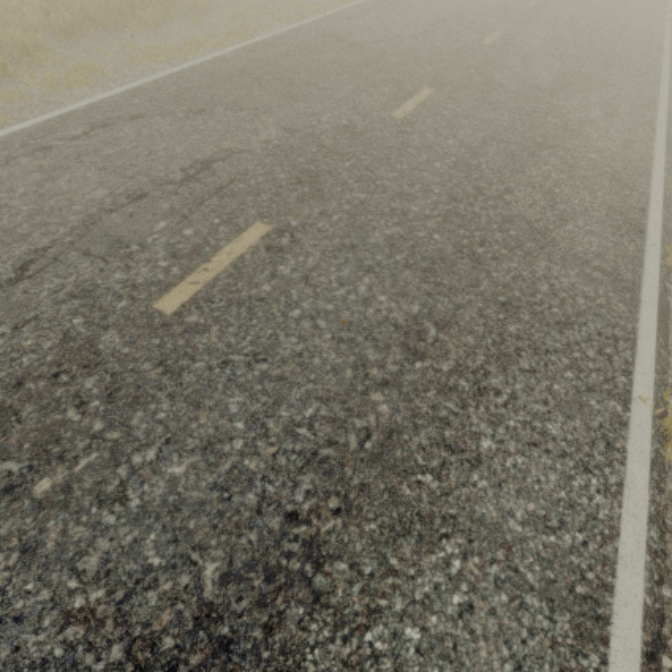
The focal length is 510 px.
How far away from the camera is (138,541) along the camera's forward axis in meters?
2.69

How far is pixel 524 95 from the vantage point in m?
8.61

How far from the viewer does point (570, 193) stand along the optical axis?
20.7 feet

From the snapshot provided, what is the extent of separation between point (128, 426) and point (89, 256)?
1.88 m

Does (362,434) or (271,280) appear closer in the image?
(362,434)

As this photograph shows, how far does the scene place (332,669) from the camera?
7.82 ft

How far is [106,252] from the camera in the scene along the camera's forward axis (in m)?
4.42

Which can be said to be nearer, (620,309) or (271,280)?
(271,280)

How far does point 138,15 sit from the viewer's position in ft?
32.7

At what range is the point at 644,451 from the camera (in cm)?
362

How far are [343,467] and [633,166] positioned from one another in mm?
6618

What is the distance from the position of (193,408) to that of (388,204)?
10.7 feet

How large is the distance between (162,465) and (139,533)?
16.5 inches

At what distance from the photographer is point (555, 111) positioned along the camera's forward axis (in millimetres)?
8296

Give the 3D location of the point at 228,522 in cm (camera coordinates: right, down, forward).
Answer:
(-60, 105, 282)

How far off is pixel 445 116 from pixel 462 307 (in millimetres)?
4330

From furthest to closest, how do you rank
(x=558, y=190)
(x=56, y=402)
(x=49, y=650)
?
(x=558, y=190) > (x=56, y=402) > (x=49, y=650)

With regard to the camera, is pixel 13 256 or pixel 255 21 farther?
pixel 255 21

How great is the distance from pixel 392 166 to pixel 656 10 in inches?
632

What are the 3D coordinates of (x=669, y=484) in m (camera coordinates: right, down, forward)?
(2.38, 1.06, 3.57)

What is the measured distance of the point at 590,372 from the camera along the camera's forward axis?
13.5 feet

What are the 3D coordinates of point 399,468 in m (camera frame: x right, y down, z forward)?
(0.40, 0.85, 3.21)

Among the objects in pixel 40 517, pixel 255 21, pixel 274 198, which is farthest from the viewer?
pixel 255 21
